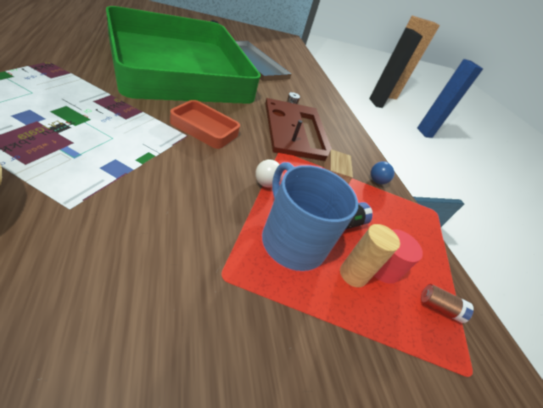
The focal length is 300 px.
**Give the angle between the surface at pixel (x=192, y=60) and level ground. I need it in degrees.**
0 deg.

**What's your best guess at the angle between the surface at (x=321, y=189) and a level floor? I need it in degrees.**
90 deg.

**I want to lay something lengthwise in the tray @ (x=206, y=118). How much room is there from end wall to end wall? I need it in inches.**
3.7 inches.

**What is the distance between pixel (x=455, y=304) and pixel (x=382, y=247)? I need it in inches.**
5.1 inches.

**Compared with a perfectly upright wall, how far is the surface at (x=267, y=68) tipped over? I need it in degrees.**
89 deg.

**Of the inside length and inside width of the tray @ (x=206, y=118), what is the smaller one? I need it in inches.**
2.3 inches.

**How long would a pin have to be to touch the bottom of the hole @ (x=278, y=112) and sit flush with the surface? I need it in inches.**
0.3 inches.

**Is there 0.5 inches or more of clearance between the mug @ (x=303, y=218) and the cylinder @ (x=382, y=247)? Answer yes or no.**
Yes.

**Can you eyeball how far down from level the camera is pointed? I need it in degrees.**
43 deg.

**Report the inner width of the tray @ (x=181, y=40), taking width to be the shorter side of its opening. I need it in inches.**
9.9 inches.

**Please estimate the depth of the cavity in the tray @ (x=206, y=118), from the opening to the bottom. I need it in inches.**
0.6 inches.

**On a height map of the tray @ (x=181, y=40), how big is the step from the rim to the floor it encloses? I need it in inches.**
1.9 inches.

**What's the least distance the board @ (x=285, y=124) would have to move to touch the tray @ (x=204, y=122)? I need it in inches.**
2.4 inches.

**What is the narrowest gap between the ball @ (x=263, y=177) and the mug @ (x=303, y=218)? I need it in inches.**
0.6 inches.

